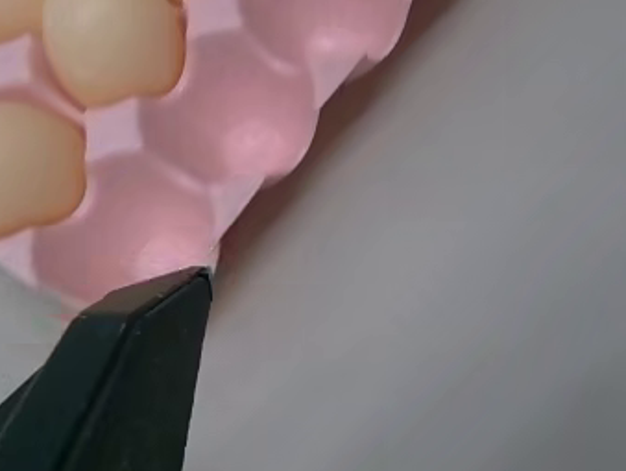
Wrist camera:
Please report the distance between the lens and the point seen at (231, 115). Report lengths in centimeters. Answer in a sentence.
The point seen at (231, 115) is at a depth of 22.9 centimetres.
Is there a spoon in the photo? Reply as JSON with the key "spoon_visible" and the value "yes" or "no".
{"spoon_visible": "no"}
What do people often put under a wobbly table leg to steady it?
A folded piece of paper or card
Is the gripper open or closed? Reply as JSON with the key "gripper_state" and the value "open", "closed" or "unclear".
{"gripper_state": "unclear"}
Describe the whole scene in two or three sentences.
A pink tray with rounded hollows sits on a plain grey surface, with a few pale, egg-like objects in it and some hollows left empty. A dark gripper part reaches in from the lower left, its tip near the corner of the tray. The rest of the grey surface is bare.
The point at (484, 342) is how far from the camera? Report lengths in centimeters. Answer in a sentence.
The point at (484, 342) sits 19.8 centimetres from the camera.
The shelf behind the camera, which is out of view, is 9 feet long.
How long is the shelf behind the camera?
The shelf is 9 feet long.
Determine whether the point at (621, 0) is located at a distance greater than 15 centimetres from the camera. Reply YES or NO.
YES
